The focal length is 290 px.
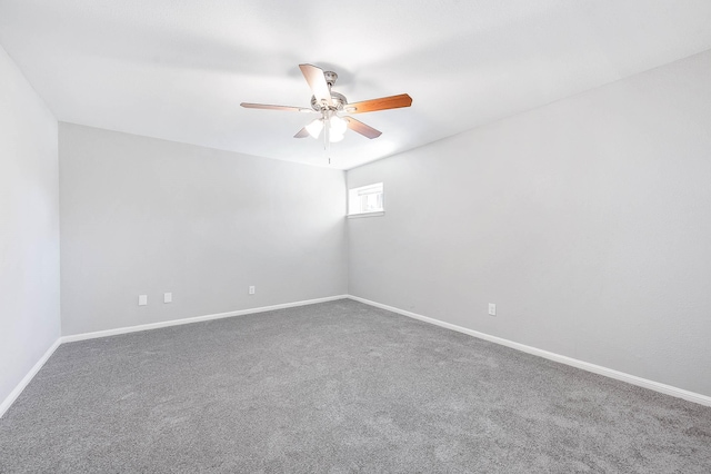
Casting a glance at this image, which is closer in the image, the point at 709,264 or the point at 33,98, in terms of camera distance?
the point at 709,264

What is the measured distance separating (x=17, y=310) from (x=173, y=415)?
4.61 feet

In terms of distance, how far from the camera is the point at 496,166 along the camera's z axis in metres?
3.01

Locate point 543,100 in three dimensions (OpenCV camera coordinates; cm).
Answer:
(164, -118, 255)

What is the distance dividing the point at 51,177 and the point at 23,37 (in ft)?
5.02

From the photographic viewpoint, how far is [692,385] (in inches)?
75.6

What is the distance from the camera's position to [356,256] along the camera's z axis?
4910 mm

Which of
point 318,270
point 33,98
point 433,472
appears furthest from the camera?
point 318,270

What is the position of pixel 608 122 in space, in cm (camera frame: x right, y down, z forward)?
(196, -88, 228)

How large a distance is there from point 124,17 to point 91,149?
2250 millimetres

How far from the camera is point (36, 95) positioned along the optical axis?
2.43m

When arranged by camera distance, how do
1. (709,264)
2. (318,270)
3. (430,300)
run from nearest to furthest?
1. (709,264)
2. (430,300)
3. (318,270)

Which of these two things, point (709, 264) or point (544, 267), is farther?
point (544, 267)

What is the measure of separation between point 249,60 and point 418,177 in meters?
2.47

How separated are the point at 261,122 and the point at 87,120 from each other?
1.78 metres

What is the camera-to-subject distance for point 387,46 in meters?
1.83

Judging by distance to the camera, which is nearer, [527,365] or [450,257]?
[527,365]

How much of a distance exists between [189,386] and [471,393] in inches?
78.8

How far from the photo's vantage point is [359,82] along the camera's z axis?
7.36 feet

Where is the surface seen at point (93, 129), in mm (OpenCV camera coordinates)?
(-2825, -1158, 3170)

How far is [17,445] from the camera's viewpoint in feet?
4.93

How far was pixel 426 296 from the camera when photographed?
3.75 meters

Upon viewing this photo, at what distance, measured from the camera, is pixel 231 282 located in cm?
402
